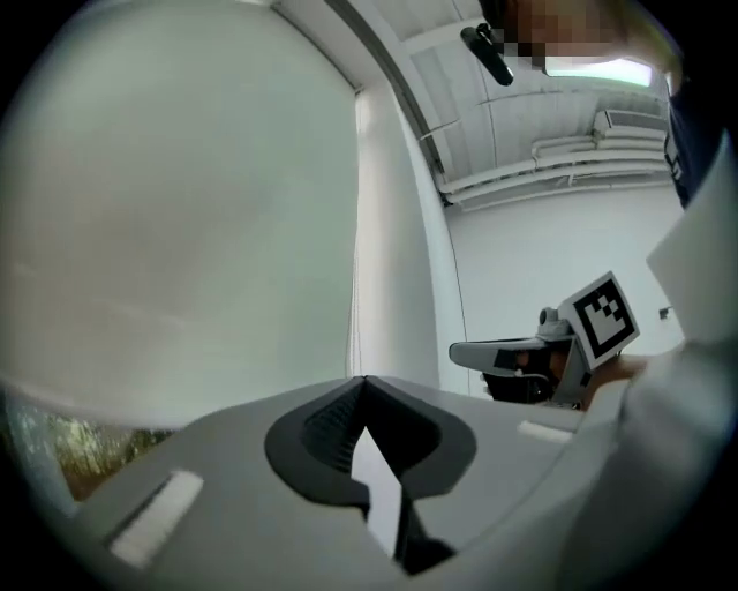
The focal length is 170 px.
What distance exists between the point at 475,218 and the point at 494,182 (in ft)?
1.456

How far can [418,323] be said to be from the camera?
0.248 meters

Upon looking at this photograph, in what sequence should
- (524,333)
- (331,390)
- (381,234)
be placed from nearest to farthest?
(331,390)
(381,234)
(524,333)

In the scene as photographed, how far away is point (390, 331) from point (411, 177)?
1.022 feet

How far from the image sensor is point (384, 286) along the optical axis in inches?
11.68

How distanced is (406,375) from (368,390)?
166 mm

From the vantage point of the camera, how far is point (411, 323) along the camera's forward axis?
254 mm

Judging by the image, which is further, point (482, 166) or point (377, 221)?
point (482, 166)

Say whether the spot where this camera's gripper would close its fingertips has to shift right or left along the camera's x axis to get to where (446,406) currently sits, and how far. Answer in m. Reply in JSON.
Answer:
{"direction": "right", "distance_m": 0.028}

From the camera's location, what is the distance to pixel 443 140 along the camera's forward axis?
1143mm

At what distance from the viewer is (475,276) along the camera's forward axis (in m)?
1.601

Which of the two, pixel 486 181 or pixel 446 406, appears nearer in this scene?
pixel 446 406

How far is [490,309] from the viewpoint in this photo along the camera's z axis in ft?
4.800

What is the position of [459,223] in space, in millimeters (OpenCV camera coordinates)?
(1095, -807, 1802)

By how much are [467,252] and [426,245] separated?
1779mm

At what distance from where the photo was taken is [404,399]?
0.074m

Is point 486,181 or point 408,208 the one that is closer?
point 408,208

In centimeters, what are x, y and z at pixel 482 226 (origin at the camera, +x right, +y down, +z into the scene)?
(129.6, -72.9, 164.6)

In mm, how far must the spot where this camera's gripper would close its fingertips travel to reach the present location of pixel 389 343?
162

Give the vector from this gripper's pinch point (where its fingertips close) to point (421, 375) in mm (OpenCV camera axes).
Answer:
(71, 64, 116)

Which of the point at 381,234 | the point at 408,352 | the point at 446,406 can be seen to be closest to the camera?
the point at 446,406

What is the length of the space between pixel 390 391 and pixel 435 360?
0.166 meters

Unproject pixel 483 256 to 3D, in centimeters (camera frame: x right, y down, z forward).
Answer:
(123.2, -37.4, 159.0)

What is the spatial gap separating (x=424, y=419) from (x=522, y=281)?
197.5cm

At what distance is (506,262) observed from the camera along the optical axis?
1454 millimetres

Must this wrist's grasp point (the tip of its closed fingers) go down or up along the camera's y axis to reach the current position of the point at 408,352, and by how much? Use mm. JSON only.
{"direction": "down", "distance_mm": 35}

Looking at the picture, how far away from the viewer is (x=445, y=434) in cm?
4.9
